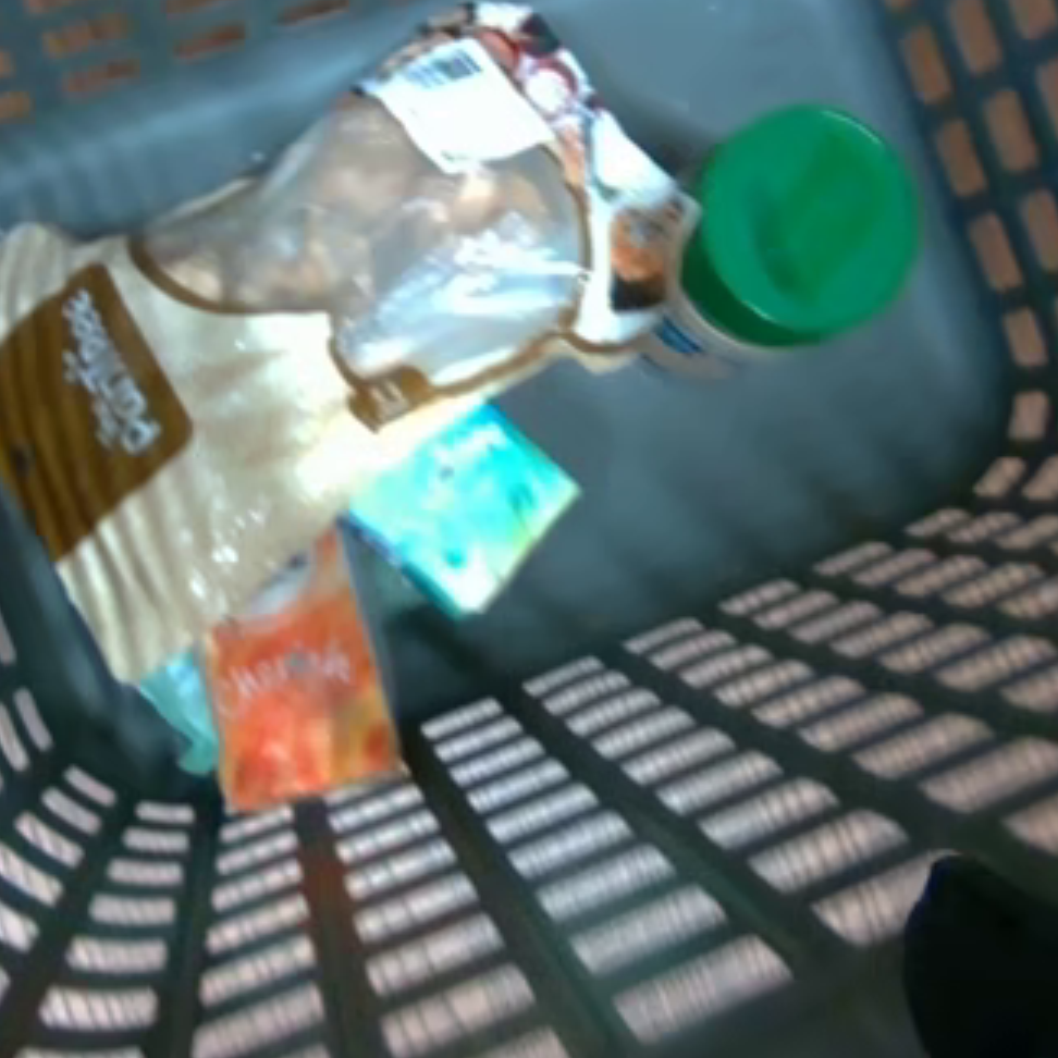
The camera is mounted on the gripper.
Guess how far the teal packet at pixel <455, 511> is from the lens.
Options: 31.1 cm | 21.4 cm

31.1 cm

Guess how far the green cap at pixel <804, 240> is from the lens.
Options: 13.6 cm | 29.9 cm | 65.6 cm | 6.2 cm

29.9 cm

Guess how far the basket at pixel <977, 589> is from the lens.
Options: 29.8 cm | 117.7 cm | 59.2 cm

29.8 cm

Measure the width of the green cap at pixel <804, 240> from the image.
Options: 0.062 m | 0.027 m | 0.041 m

0.062 m

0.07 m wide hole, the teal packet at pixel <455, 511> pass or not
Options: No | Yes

Yes

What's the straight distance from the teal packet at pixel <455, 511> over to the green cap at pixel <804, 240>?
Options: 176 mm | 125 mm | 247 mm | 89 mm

125 mm

